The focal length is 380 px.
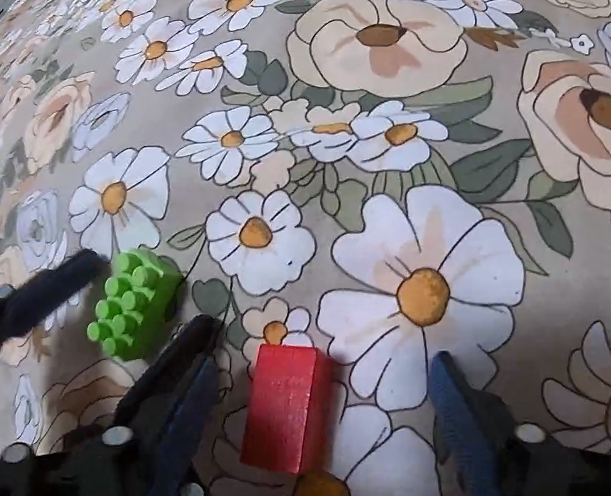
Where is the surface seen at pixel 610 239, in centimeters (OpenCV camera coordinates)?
(11.1, -0.5, 10.4)

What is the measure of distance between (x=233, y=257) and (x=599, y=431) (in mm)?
148

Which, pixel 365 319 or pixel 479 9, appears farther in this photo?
pixel 479 9

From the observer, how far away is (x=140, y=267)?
136 mm

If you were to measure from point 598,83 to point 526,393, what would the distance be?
0.473 feet

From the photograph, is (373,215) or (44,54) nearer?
(373,215)

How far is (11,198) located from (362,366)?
269 millimetres

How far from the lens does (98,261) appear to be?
0.16 meters

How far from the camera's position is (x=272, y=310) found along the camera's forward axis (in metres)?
0.13

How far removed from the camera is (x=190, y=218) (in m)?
0.15

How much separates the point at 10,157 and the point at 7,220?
0.253 ft

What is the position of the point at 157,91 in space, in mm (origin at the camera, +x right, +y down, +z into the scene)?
(-85, -91, 191)

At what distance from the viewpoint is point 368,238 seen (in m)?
0.13

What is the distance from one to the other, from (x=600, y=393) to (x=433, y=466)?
6.3cm

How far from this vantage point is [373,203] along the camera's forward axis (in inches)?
5.22

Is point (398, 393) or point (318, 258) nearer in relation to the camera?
point (398, 393)

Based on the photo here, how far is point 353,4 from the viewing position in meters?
0.18

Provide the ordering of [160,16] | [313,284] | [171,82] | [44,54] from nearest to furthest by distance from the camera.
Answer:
[313,284], [171,82], [160,16], [44,54]

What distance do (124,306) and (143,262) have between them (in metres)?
0.02

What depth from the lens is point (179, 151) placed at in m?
0.17

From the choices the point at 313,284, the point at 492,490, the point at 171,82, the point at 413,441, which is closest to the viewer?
the point at 492,490

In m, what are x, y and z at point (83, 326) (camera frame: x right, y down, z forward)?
(-0.107, 0.036, 0.155)

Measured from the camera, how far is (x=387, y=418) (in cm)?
10.8
